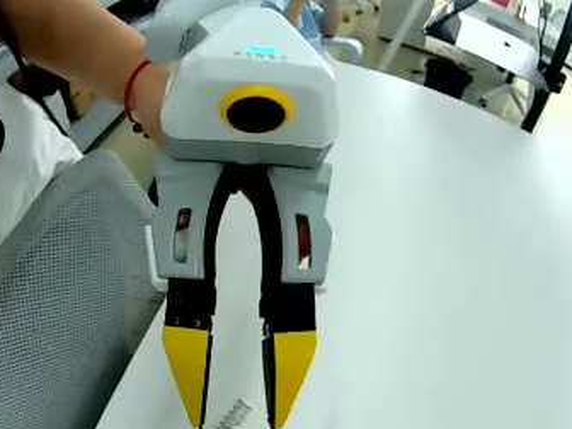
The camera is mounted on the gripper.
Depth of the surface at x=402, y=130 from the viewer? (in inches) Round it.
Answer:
About 22 inches.
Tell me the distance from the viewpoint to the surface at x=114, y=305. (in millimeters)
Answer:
About 318 millimeters.
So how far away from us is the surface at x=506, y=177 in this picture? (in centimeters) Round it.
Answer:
About 52 centimeters.
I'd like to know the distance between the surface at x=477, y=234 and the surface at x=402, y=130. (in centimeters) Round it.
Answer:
About 21 centimeters.
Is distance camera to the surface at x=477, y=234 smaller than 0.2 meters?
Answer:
No.
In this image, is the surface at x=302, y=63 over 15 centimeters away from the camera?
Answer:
No.
